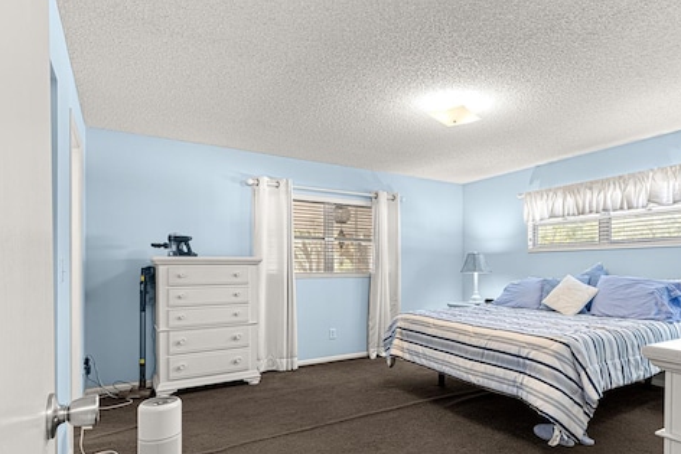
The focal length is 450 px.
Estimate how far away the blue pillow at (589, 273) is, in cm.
461.3
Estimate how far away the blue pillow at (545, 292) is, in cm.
474.2
